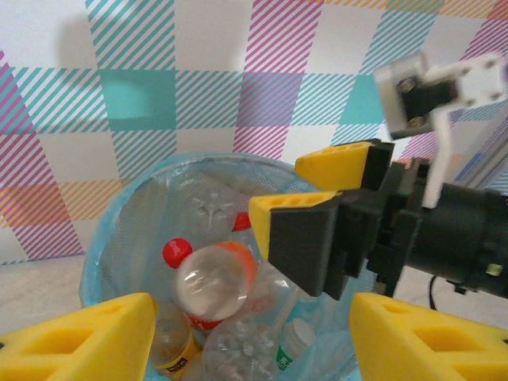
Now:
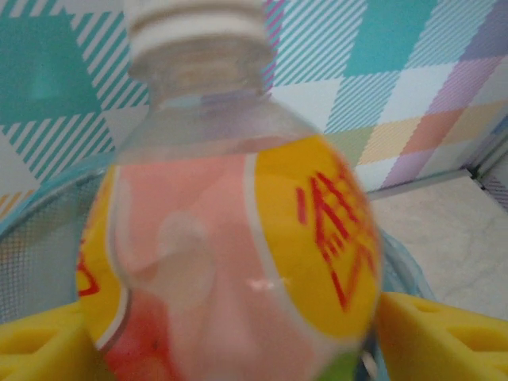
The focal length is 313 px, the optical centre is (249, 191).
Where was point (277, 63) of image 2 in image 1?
[294, 110]
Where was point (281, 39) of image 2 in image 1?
[298, 95]
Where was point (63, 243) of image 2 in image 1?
[158, 202]
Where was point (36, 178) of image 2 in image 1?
[119, 170]
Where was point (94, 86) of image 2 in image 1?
[176, 113]
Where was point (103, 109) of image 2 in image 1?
[177, 128]
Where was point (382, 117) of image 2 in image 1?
hidden
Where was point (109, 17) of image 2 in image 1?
[197, 74]
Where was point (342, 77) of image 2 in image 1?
[337, 124]
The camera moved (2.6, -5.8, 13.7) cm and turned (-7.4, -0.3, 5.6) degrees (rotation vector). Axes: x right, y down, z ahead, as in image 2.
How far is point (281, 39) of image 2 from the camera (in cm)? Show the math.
Same point in image 1: (298, 95)
Lens distortion: small
Without the rotation = (298, 95) rotated by (7.4, 0.3, -5.6) degrees = (290, 44)
Parallax in x = 290 − 281 = 9 px, too small to triangulate
Depth ≈ 29.7 cm
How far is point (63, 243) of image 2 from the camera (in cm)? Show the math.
Same point in image 1: (158, 202)
Lens distortion: small
Without the rotation = (158, 202) rotated by (7.4, 0.3, -5.6) degrees = (159, 170)
Parallax in x = 159 − 63 = 96 px
Pixels from centre = 159 − 249 = -90 px
Depth = (focal length × move right − pixels from centre × move ahead) ÷ parallax = (313 × 2.6 − (-90) × 13.7) ÷ 96 = (813.8 − (-1233)) ÷ 96 = 2046.8 ÷ 96 = 21.3 cm
